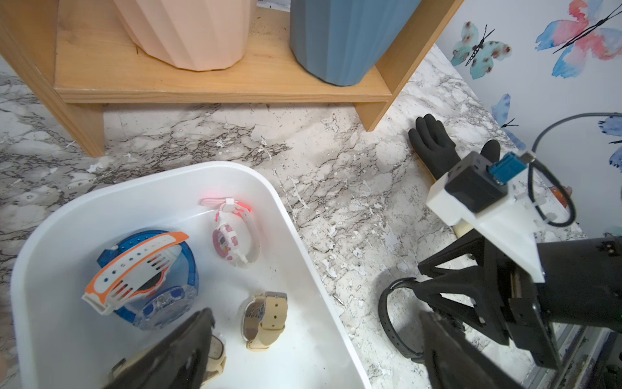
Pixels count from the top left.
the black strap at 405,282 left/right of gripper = Right.
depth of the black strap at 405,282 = 25 cm.
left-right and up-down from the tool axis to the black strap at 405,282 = Right by 11 cm, then down by 11 cm.
